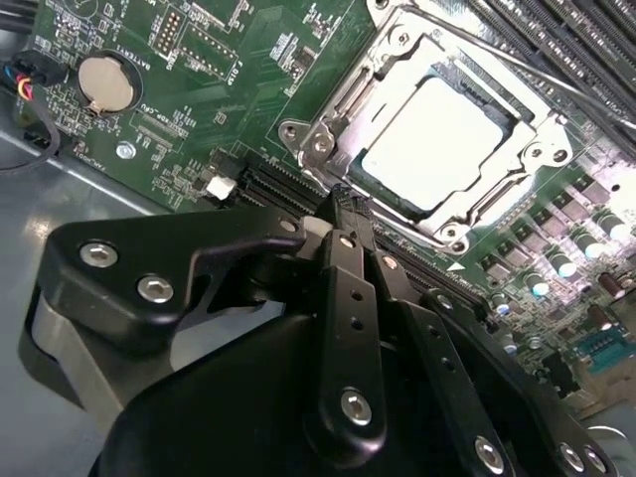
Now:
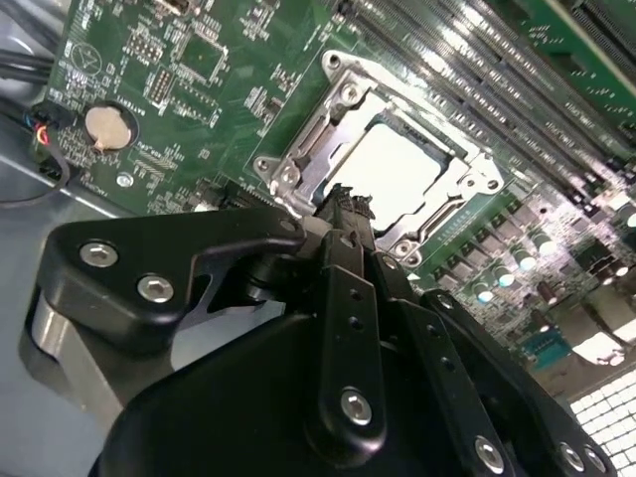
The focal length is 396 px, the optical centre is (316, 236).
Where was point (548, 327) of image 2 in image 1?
[609, 324]
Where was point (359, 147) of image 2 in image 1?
[406, 108]
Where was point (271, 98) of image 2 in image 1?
[303, 48]
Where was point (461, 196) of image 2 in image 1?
[523, 169]
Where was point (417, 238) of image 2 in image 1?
[467, 221]
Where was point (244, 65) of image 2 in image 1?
[272, 5]
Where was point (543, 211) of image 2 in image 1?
[615, 188]
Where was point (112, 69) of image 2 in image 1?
[111, 10]
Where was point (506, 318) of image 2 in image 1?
[559, 314]
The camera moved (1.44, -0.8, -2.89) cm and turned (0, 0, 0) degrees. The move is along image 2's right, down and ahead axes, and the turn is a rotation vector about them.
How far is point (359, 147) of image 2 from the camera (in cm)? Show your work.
Same point in image 1: (406, 108)
Lens distortion: small
Corrected for the turn = (406, 108) rotated by (0, 0, 0) degrees = (406, 108)
Disparity in x = 406 - 359 = 47 px
Pixels from centre = 406 - 316 = 90 px
Depth = (focal length * move right - pixels from centre * move ahead) / disparity = (396 * 1.44 - 90 * (-2.89)) / 47 = (570.24 - (-260.1)) / 47 = 830.34 / 47 = 17.7 cm
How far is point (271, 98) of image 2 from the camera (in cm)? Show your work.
Same point in image 1: (303, 48)
Lens distortion: small
Corrected for the turn = (303, 48) rotated by (0, 0, 0) degrees = (303, 48)
Disparity in y = 48 - 98 = -50 px
Pixels from centre = 48 - 236 = -188 px
Depth = (focal length * move down - pixels from centre * move ahead) / disparity = (396 * (-0.8) - (-188) * (-2.89)) / (-50) = (-316.8 - 543.32) / (-50) = -860.12 / (-50) = 17.2 cm
